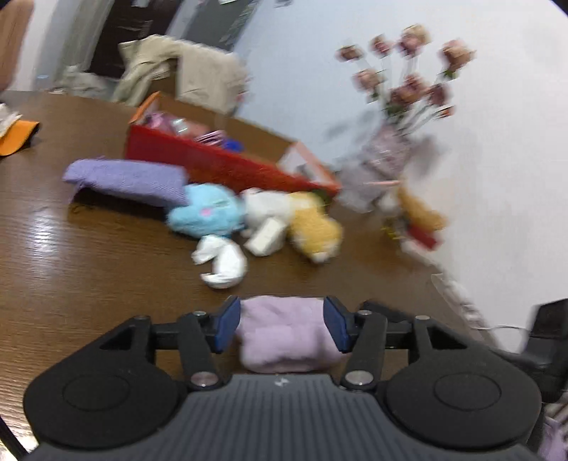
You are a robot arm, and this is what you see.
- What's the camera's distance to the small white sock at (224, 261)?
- 24.2 centimetres
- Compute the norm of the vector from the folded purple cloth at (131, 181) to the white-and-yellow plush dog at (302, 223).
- 20.6 centimetres
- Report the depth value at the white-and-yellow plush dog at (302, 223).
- 33.2 centimetres
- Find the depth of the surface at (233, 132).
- 51.6 centimetres
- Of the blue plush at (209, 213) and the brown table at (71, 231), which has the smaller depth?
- The brown table
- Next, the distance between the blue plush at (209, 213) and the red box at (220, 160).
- 9.2 centimetres
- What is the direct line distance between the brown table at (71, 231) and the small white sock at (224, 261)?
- 15.3 centimetres
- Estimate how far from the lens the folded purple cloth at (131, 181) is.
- 22.6 centimetres
